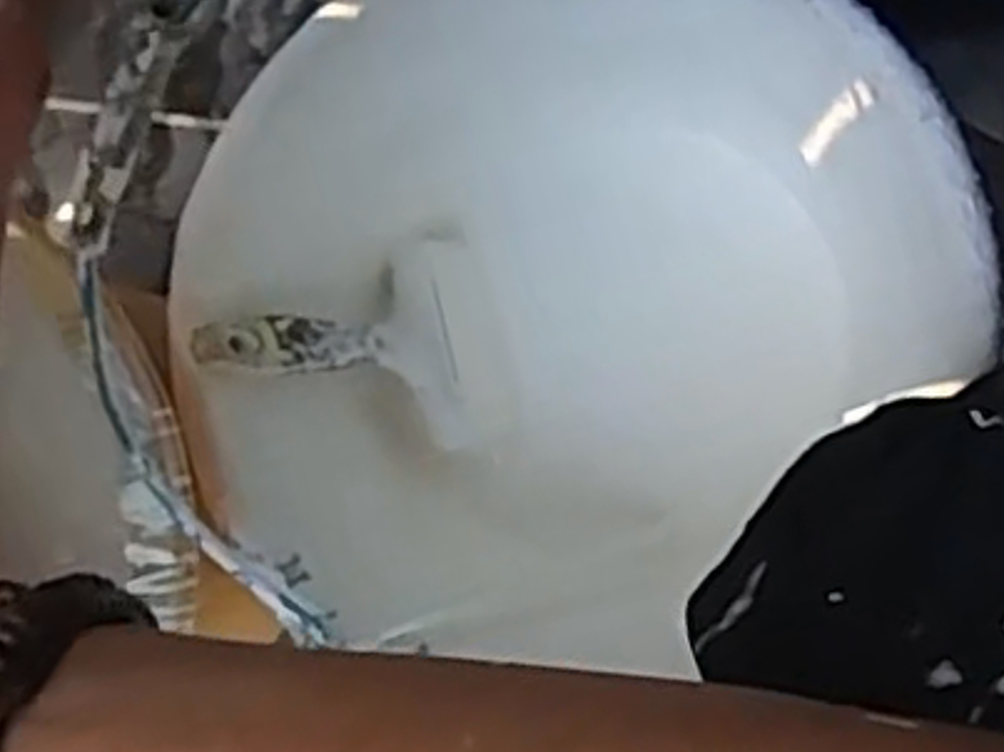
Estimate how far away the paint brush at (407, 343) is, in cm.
59.4
